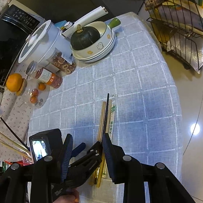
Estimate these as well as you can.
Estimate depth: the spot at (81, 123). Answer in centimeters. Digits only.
33.0
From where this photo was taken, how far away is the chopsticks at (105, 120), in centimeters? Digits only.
29.5
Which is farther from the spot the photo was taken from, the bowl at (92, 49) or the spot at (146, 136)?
bowl at (92, 49)
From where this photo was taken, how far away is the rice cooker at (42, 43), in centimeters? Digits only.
33.3
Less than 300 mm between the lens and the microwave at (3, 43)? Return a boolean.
False
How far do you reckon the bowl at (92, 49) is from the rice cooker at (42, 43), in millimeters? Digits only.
196
